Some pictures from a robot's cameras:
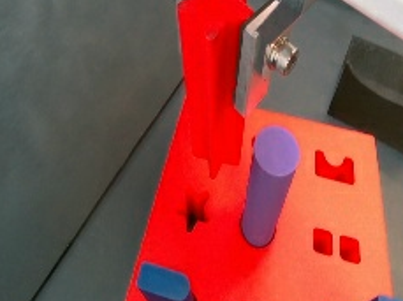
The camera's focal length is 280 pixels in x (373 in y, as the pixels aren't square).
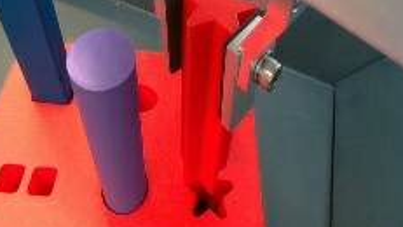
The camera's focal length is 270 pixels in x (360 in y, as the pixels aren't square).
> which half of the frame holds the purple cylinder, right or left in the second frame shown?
left
